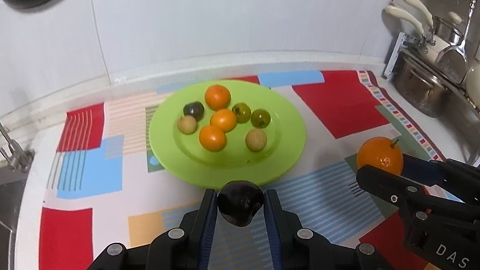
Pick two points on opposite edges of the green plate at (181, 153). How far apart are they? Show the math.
Actual size ≈ 21.4 cm
Edges: (149, 140), (305, 127)
Size in the image = √((305 − 149)² + (140 − 127)²) = 157 px
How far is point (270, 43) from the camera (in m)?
0.366
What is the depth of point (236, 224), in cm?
11.8
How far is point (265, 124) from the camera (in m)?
0.293
